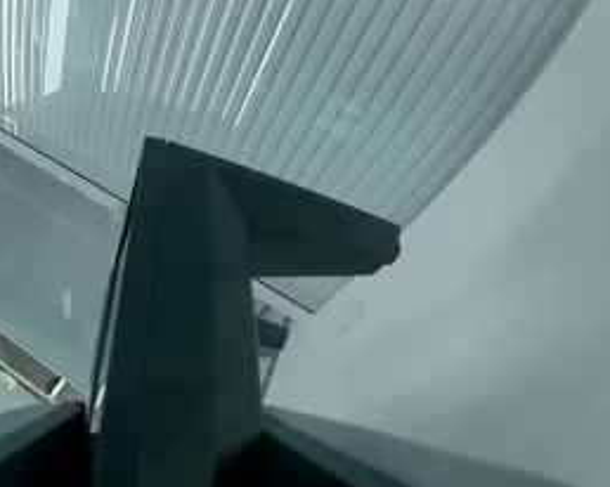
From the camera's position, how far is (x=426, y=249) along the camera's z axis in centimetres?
42.5

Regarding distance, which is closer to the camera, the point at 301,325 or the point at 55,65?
the point at 55,65

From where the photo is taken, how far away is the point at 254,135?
1.555ft

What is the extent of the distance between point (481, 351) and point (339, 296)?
306 millimetres

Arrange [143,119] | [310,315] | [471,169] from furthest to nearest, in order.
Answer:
[310,315] → [143,119] → [471,169]

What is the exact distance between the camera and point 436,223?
1.418 ft

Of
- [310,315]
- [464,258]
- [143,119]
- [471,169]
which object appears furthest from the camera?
[310,315]

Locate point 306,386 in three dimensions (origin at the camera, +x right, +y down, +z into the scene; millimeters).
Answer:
(9, 197, 498)

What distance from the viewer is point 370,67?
0.405 m

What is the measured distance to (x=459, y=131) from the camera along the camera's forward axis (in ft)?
1.426

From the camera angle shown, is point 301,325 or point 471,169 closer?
point 471,169

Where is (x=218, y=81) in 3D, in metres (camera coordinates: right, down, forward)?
(-0.100, -0.210, 0.433)

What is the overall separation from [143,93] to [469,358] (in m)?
0.487

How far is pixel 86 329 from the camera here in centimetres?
87.2

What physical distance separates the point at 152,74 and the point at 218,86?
0.320ft

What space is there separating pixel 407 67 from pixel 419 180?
14.1 centimetres

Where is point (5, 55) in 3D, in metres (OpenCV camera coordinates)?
(-0.474, -0.334, 0.413)

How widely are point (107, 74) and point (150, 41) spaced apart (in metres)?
0.091

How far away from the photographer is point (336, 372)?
451 mm

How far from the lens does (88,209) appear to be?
1.932 feet

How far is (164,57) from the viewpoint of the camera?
1.367ft

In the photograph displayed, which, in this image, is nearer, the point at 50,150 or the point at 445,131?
the point at 445,131

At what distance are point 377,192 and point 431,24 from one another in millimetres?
213
